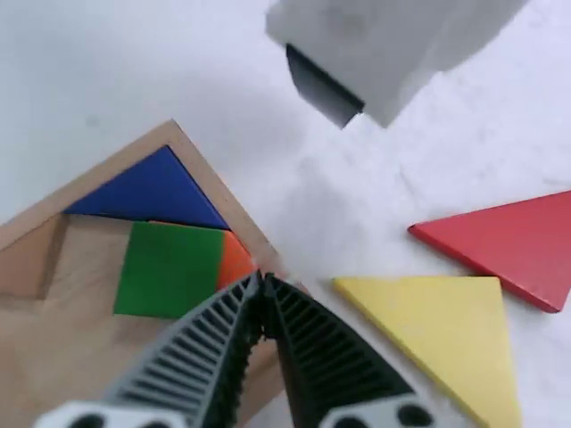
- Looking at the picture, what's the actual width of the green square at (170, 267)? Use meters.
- 0.036 meters.
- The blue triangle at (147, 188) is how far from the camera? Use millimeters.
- 171 millimeters.
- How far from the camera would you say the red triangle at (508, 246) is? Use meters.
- 0.172 meters.
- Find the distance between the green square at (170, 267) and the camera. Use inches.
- 6.0 inches.
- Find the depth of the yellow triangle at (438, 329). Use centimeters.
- 16.0 centimeters.
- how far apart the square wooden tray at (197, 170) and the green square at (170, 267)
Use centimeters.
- 4.6 centimeters.
